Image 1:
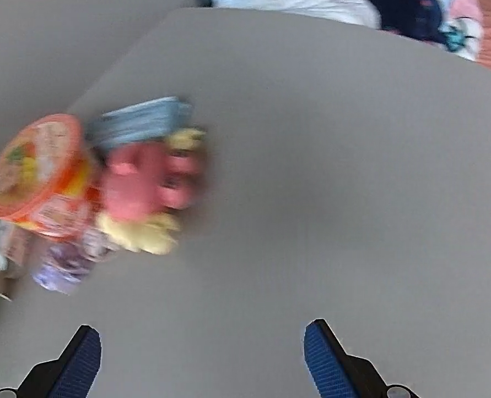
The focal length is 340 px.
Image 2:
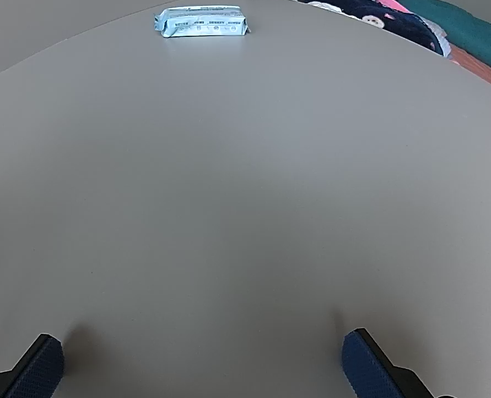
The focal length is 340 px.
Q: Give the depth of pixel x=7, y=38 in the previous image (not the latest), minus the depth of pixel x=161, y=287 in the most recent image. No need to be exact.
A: 0.13 metres.
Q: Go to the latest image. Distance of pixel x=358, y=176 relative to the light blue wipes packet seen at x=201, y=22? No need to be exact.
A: About 0.22 metres.
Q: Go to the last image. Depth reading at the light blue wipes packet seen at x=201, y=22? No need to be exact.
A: About 0.29 metres.
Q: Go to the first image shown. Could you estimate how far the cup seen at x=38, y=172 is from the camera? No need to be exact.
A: About 0.20 metres.
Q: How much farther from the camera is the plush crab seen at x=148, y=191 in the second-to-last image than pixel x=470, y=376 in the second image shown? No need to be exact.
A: 0.10 metres.
